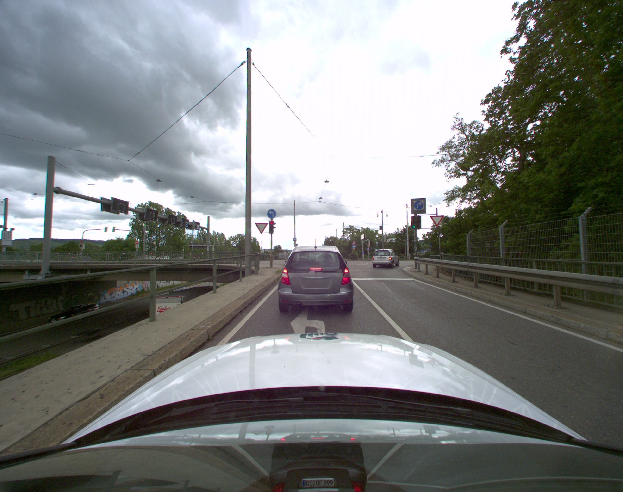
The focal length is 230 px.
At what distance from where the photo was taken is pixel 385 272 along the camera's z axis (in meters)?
13.9

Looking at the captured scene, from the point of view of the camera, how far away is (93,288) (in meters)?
35.3

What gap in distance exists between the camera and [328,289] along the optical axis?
16.9ft

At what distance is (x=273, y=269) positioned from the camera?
562 inches

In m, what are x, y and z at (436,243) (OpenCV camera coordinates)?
(26.59, -0.26, 51.23)

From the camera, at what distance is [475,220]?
1555cm

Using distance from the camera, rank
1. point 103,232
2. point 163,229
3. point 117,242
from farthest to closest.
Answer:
1. point 163,229
2. point 117,242
3. point 103,232

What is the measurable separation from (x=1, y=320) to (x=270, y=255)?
30.1m

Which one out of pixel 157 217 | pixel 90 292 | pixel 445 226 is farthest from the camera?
pixel 90 292

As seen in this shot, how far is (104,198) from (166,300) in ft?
39.0

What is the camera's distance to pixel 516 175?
10190 millimetres

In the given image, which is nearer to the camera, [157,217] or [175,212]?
[157,217]

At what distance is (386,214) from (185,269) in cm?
2283

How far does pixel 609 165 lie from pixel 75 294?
50724 millimetres

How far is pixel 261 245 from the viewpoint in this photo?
135 ft

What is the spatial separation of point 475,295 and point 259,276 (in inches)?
324

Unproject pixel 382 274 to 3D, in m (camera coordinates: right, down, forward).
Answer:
(3.73, 1.63, 13.01)

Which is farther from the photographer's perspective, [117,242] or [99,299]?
[117,242]

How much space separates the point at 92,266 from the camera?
16769 mm

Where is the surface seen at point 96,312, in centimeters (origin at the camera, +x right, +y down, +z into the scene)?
(-2798, 855, 2980)

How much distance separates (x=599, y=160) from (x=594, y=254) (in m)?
3.37

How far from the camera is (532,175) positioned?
9.79 meters

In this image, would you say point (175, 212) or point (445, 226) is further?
point (175, 212)
